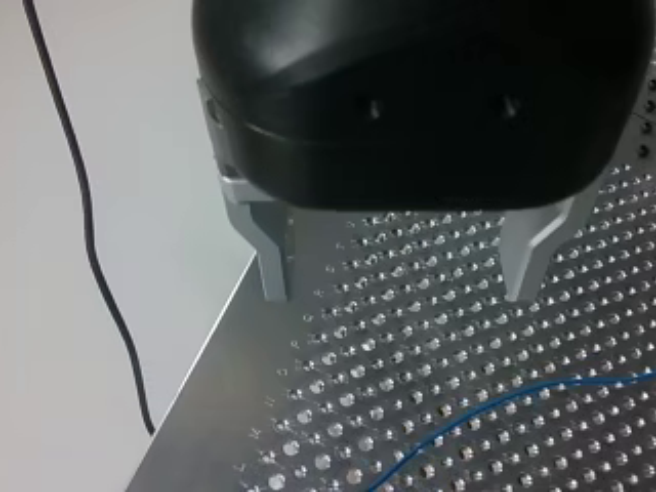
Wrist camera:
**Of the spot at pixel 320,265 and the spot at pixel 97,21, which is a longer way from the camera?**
The spot at pixel 97,21

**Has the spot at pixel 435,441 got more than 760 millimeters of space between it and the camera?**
No

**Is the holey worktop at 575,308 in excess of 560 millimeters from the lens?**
No

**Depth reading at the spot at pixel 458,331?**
About 418 millimeters

